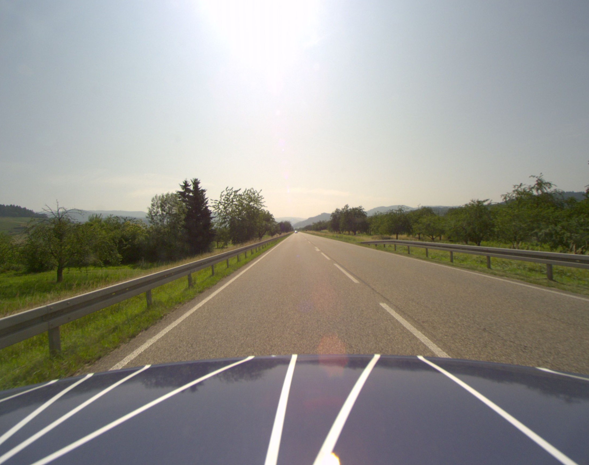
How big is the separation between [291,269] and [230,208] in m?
28.3

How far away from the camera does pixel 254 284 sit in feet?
25.8

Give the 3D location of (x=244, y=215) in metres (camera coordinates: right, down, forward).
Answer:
(-7.04, -2.32, 34.24)

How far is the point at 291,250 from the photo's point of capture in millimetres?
20645

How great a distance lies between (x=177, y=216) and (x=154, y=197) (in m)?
5.17

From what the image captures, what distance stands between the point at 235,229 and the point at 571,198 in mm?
51617

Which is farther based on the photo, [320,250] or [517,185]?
[517,185]

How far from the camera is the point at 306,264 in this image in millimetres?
12142

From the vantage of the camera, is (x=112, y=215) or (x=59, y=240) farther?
(x=112, y=215)

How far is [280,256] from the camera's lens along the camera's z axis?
16.1 meters

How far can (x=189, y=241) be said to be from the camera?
45210 mm

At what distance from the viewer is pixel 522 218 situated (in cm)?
2356

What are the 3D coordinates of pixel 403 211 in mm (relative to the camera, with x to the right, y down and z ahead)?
(24785, -4719, 55653)

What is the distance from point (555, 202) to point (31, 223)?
65.9m

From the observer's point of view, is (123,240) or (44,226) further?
(123,240)

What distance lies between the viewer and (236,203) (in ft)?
109

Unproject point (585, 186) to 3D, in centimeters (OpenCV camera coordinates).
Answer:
(4132, -651, 3476)

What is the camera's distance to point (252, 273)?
1004cm

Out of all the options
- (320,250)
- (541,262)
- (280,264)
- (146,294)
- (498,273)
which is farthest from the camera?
(320,250)

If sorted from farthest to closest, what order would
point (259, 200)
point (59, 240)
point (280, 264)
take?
point (259, 200) > point (59, 240) > point (280, 264)

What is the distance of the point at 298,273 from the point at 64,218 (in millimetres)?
25134

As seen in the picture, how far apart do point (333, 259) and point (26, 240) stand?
89.0ft

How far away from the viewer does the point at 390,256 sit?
14501 mm
